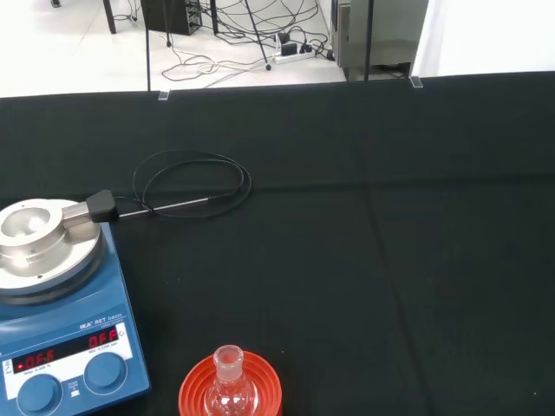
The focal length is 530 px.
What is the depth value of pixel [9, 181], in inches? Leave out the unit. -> 32.4
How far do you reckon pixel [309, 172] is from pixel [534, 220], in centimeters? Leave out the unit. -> 32.8
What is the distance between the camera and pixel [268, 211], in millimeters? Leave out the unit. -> 761
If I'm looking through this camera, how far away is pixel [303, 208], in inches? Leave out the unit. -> 30.1
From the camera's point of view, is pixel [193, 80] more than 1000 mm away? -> yes
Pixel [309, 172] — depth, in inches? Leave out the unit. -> 32.7
